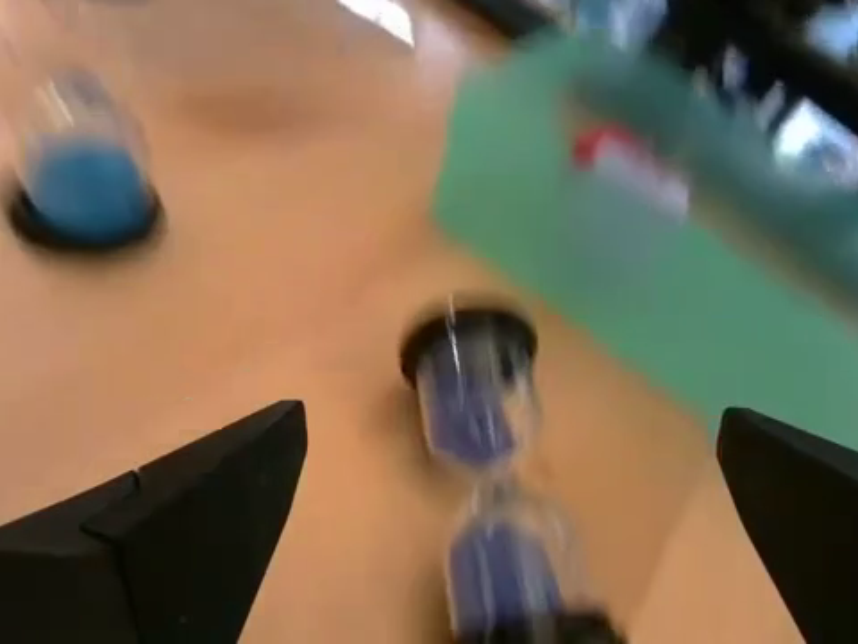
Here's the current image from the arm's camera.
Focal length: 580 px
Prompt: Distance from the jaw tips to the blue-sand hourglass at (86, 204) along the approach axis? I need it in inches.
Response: 3.5 inches

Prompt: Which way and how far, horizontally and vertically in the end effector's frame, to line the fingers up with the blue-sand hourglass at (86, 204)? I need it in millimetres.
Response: Left 128 millimetres, then up 30 millimetres

